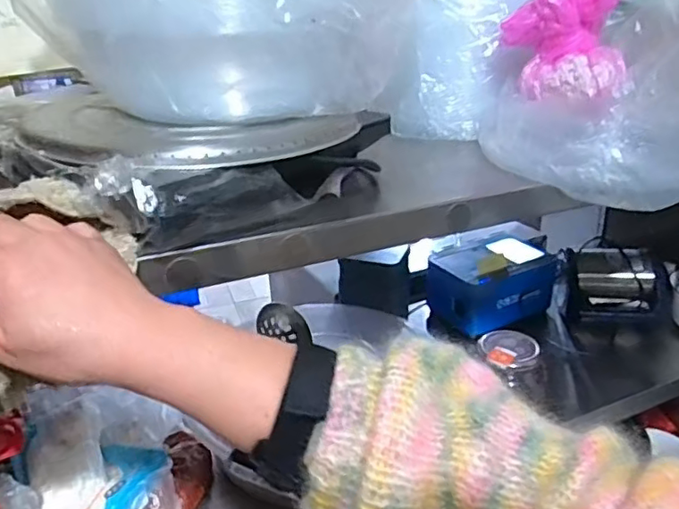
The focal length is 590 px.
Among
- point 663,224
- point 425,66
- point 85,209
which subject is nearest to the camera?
point 85,209

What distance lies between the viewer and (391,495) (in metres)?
0.26

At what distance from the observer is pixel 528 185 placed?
53.1 centimetres

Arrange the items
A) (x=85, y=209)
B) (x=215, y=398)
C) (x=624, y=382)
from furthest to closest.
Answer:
1. (x=624, y=382)
2. (x=85, y=209)
3. (x=215, y=398)

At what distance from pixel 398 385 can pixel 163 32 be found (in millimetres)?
285

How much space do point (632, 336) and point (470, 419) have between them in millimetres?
732

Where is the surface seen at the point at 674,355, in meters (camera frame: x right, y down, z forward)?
(0.492, 0.149, 0.846)

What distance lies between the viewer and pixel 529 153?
518 mm

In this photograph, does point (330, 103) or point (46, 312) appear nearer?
point (46, 312)

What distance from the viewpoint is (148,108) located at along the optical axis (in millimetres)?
463

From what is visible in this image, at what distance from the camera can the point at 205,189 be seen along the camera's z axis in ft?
1.26

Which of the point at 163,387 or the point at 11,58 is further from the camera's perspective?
the point at 11,58

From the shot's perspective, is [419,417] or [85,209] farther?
[85,209]

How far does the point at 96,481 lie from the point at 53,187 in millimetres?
310

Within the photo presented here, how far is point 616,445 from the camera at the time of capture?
0.904 feet

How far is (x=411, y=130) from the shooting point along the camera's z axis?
67.8 cm

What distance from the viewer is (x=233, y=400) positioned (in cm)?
30.1

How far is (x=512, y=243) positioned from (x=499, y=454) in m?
0.67

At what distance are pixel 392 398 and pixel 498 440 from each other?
54 mm

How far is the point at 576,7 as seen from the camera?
0.54 metres

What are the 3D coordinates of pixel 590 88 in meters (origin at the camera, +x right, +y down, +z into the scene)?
(0.225, -0.149, 0.520)

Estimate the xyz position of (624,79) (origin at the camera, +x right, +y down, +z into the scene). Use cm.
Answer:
(26.6, -16.3, 53.9)

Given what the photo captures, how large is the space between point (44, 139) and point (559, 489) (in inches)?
15.53
